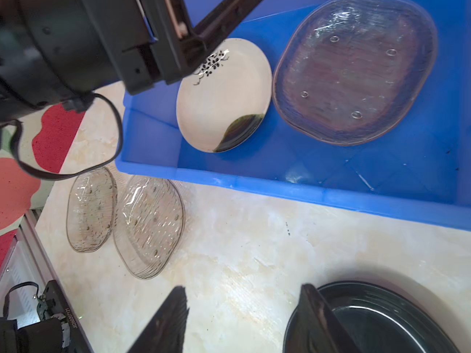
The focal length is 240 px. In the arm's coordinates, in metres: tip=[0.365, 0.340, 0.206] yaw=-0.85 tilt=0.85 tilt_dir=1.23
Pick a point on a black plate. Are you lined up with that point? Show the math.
Black plate: pixel (396, 336)
Where the gripper would land if it went straight down: (328, 253)
Error right in the image: about 0.053 m
Error up in the image: about -0.061 m
Image right, in the arm's axes = (cos(yaw), sin(yaw)) = (cos(-0.85), sin(-0.85)) = (0.660, -0.751)
Image up, in the arm's axes = (-sin(yaw), cos(yaw)) = (0.751, 0.660)
Move = error right * image right + error up * image up = 0.053 * (0.660, -0.751) + (-0.061) * (0.751, 0.660) = (-0.011, -0.080) m
New position = tip + move = (0.365, 0.340) + (-0.011, -0.080) = (0.354, 0.260) m
Length of the move = sqrt((-0.011)^2 + (-0.080)^2) = 0.081 m
Lined up (within 0.02 m)? 0.081 >= 0.02, so no
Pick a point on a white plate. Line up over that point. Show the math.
White plate: pixel (224, 93)
Where the gripper would land if it went straight down: (328, 253)
Error right in the image: about -0.120 m
Error up in the image: about 0.196 m
Image right, in the arm's axes = (cos(yaw), sin(yaw)) = (cos(-0.85), sin(-0.85)) = (0.660, -0.751)
Image up, in the arm's axes = (-sin(yaw), cos(yaw)) = (0.751, 0.660)
Move = error right * image right + error up * image up = -0.120 * (0.660, -0.751) + 0.196 * (0.751, 0.660) = (0.068, 0.219) m
New position = tip + move = (0.365, 0.340) + (0.068, 0.219) = (0.433, 0.559) m
Length of the move = sqrt(0.068^2 + 0.219^2) = 0.229 m
Lined up to begin with (within 0.02 m)? 0.229 >= 0.02, so no
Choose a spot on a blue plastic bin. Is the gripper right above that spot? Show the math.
Blue plastic bin: pixel (455, 171)
Where the gripper would land if it went straight down: (328, 253)
Error right in the image: about 0.115 m
Error up in the image: about 0.068 m
Image right, in the arm's axes = (cos(yaw), sin(yaw)) = (cos(-0.85), sin(-0.85)) = (0.660, -0.751)
Image up, in the arm's axes = (-sin(yaw), cos(yaw)) = (0.751, 0.660)
Move = error right * image right + error up * image up = 0.115 * (0.660, -0.751) + 0.068 * (0.751, 0.660) = (0.127, -0.041) m
New position = tip + move = (0.365, 0.340) + (0.127, -0.041) = (0.492, 0.299) m
Length of the move = sqrt(0.127^2 + (-0.041)^2) = 0.133 m
Lined up (within 0.02 m)? 0.133 >= 0.02, so no
